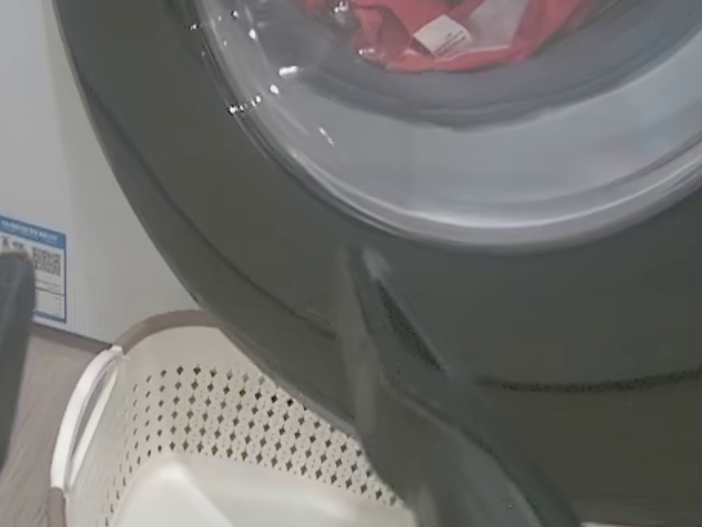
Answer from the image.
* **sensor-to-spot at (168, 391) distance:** 61 centimetres
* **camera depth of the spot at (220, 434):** 65 centimetres
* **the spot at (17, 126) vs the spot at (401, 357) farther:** The spot at (17, 126)
